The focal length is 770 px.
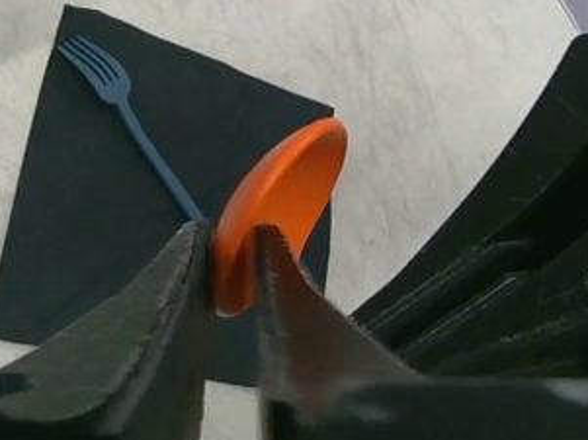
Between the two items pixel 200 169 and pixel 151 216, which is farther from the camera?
pixel 200 169

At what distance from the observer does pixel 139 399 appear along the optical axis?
7.1cm

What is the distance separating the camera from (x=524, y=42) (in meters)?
0.704

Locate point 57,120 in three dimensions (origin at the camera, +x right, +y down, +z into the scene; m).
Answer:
(-0.131, -0.055, 0.417)

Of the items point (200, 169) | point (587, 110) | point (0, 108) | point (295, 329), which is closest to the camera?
point (295, 329)

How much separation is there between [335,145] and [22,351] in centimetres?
27.2

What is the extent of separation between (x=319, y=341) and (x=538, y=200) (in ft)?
0.379

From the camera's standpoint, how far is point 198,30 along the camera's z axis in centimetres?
49.2

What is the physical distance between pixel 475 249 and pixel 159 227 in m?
0.271

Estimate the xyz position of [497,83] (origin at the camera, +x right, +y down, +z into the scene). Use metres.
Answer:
(0.175, -0.118, 0.662)

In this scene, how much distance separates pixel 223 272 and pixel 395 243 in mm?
405

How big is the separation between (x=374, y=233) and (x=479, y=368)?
343 millimetres

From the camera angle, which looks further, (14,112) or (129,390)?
(14,112)

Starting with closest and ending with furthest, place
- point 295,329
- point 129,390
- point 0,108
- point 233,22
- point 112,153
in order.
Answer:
point 129,390 < point 295,329 < point 0,108 < point 112,153 < point 233,22

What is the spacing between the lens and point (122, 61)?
1.475 feet

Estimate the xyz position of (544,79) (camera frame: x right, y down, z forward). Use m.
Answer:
(0.229, -0.130, 0.705)

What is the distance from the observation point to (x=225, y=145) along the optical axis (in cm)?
47.7

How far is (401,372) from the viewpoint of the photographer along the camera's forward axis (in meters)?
0.081

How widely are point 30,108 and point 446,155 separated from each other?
0.321m

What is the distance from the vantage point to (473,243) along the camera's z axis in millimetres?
194

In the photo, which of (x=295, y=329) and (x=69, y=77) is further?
(x=69, y=77)

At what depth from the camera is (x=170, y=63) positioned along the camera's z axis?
0.470 meters

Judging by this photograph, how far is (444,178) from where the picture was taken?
588 millimetres
